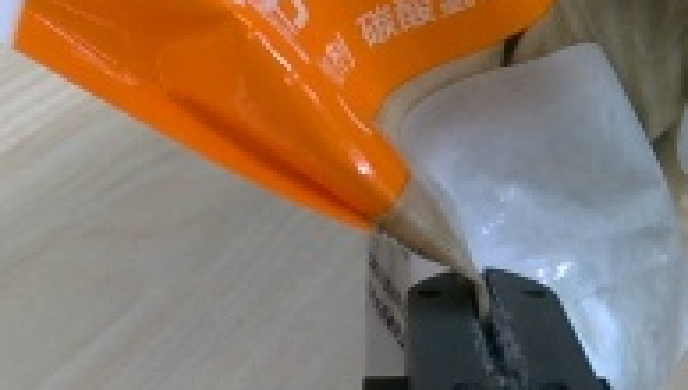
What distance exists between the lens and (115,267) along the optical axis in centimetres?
18.8

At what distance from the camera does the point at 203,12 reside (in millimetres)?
78

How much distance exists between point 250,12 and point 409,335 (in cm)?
4.2

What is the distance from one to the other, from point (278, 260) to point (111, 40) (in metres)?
0.120

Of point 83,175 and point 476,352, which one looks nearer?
point 476,352

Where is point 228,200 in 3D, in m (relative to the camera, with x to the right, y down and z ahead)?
(-0.030, 0.002, 0.206)

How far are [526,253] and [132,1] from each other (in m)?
0.076

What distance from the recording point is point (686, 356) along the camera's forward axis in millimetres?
182

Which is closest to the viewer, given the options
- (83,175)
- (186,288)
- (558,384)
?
(558,384)

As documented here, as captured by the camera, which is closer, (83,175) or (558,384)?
(558,384)

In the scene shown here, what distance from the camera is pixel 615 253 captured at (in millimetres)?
137

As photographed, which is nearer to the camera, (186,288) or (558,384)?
(558,384)

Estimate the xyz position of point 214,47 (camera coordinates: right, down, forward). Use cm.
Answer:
(-1.3, -1.4, 8.0)

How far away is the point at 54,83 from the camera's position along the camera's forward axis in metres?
0.232

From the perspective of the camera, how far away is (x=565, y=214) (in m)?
0.130

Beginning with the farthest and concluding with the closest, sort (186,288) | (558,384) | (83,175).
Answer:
(83,175)
(186,288)
(558,384)

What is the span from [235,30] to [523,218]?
0.065 metres

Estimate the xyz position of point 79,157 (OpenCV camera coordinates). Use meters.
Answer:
(-0.069, -0.009, 0.212)

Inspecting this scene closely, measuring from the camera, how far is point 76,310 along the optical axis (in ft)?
0.586

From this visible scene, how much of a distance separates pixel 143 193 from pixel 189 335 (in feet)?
0.152

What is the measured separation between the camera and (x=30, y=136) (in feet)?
0.709

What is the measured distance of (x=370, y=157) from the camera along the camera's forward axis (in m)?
0.091

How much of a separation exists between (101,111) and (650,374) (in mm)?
161
